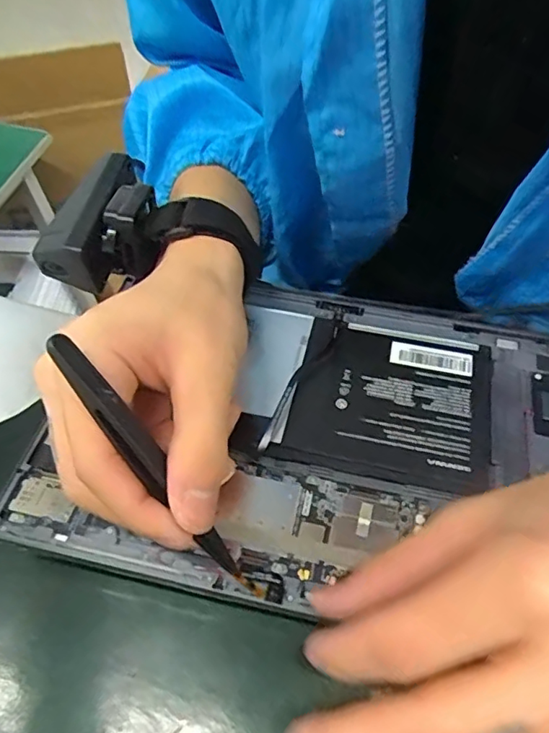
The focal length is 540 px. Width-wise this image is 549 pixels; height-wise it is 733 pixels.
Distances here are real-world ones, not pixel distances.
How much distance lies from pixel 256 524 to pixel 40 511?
0.316 feet

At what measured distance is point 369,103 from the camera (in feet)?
0.775

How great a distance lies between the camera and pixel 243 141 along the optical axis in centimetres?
31.4

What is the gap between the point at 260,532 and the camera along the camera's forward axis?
0.785 feet

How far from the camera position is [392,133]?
24.3cm

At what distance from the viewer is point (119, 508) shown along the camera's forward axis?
196 mm

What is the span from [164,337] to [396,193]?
0.145 metres

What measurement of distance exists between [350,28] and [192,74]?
133mm

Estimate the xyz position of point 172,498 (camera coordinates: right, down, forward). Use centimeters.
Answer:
(-3.6, 4.7, 19.4)

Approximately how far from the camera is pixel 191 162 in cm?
31.1

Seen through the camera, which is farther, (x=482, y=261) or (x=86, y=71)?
(x=86, y=71)

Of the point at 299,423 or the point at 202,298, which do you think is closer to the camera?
the point at 202,298

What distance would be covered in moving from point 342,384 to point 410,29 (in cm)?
16.2

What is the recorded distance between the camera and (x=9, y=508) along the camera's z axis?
0.247 m

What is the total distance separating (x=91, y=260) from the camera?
0.861 ft

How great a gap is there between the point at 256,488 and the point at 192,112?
0.225 m

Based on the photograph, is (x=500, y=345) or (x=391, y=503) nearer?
(x=391, y=503)

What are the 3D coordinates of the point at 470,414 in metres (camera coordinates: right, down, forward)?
(0.098, 0.024, 0.269)

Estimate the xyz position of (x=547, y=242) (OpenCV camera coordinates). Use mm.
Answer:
(135, -61, 263)

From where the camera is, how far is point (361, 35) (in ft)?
0.702

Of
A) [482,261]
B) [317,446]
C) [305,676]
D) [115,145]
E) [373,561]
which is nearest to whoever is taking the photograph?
[373,561]

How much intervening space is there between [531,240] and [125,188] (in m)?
0.205

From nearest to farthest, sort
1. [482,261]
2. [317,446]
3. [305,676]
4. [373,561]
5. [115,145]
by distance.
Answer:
[373,561], [305,676], [317,446], [482,261], [115,145]
